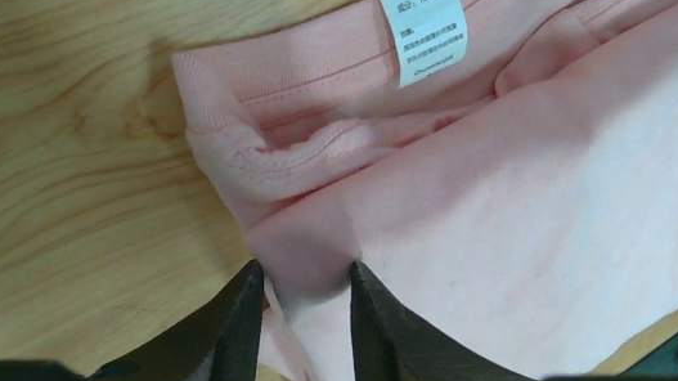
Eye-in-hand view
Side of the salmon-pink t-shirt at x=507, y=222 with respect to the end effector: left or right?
Right for the salmon-pink t-shirt at x=507, y=222.
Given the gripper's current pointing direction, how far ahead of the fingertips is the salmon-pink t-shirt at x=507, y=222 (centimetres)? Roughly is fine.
3 centimetres forward.
